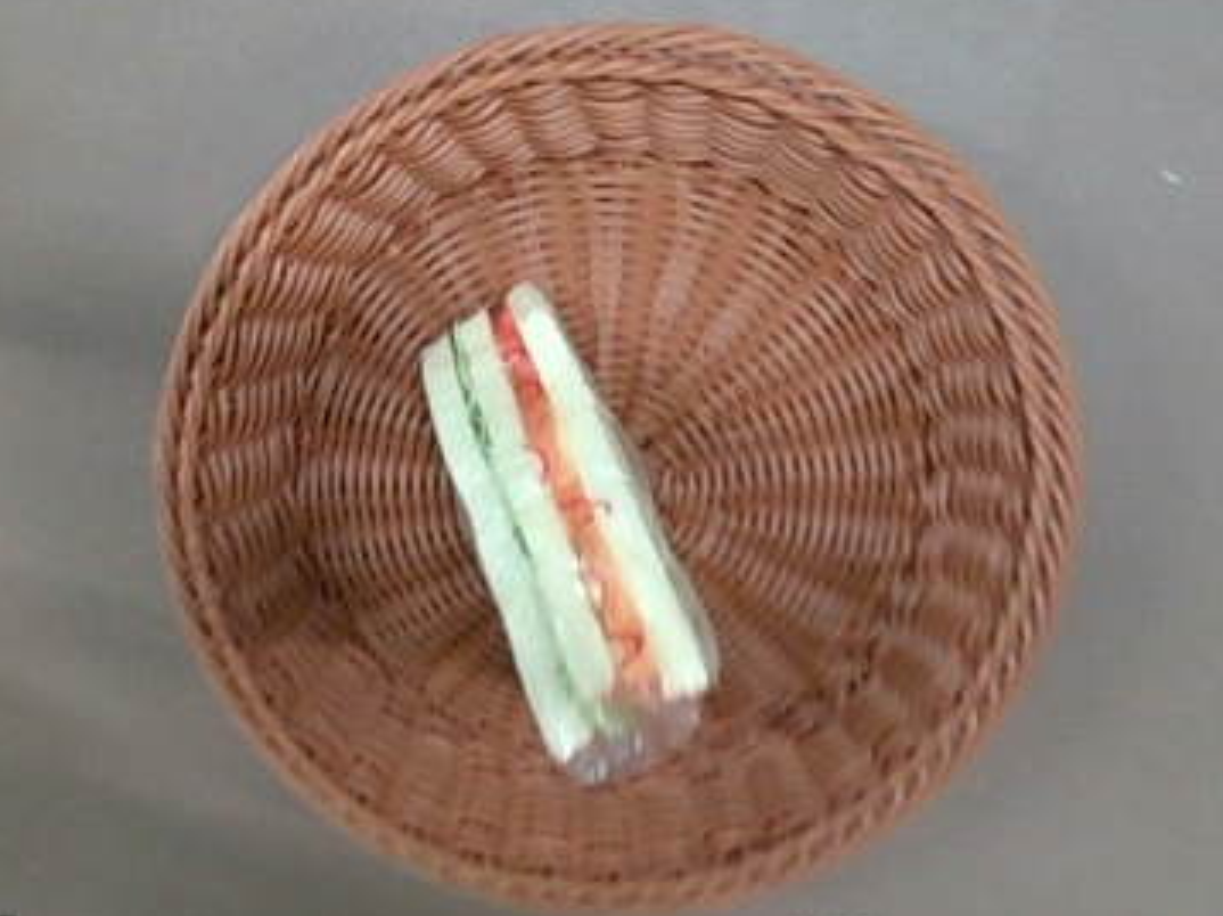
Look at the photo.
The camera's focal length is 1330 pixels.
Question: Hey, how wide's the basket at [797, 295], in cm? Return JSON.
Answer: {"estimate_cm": 29}

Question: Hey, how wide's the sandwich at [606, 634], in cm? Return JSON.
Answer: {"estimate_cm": 5}

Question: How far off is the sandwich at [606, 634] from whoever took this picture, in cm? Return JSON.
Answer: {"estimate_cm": 37}

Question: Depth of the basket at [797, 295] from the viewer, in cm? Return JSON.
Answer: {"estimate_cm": 44}

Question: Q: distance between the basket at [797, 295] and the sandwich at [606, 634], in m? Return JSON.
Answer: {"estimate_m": 0.14}

